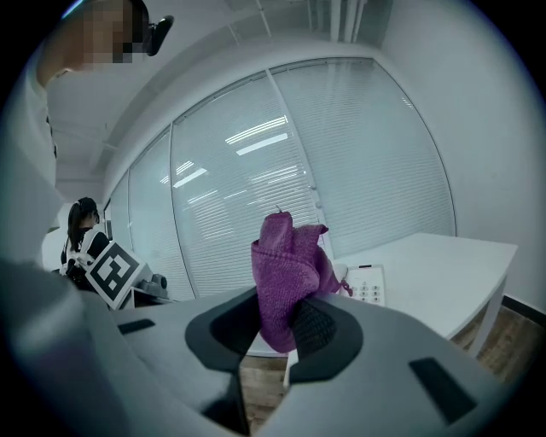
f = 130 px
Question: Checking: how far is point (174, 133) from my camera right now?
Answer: Approximately 37.5 in.

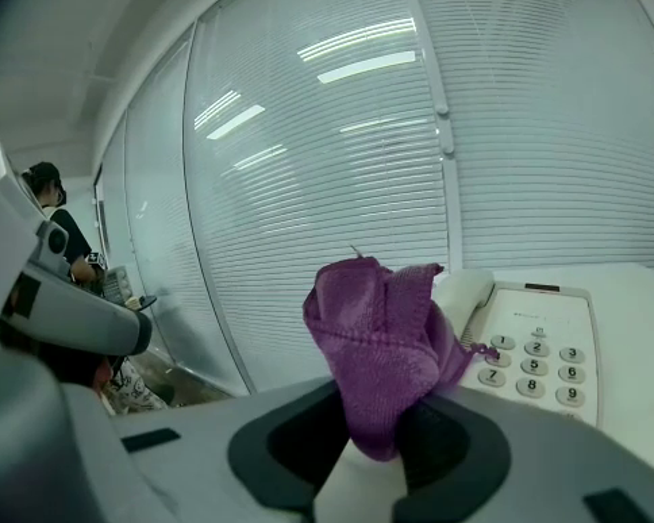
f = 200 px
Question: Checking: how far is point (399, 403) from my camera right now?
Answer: Approximately 2.9 in.

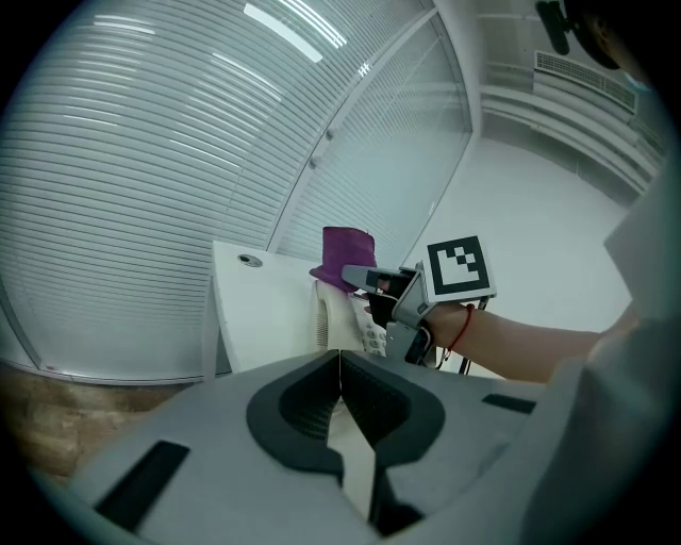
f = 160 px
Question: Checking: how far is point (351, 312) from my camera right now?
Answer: Approximately 9.4 in.

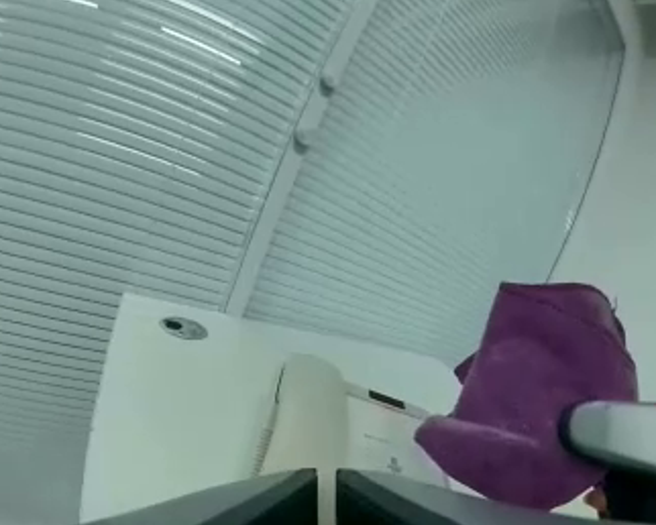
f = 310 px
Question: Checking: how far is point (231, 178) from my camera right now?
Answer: Approximately 19.5 in.

